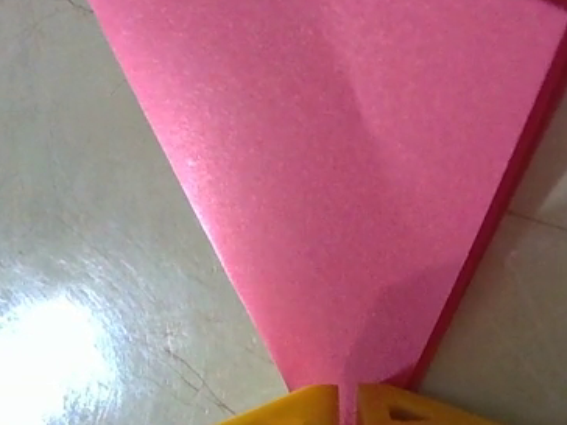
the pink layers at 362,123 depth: 8.2 cm
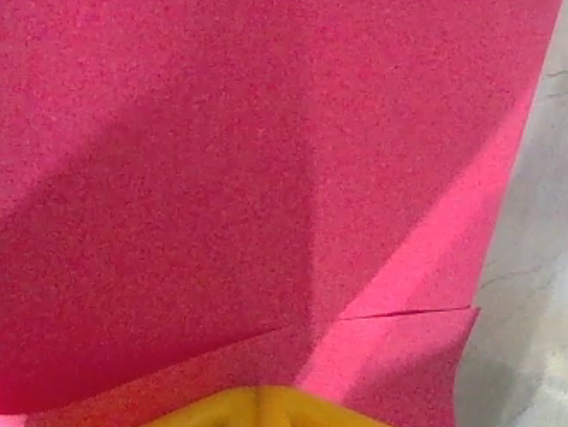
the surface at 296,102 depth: 8.3 cm
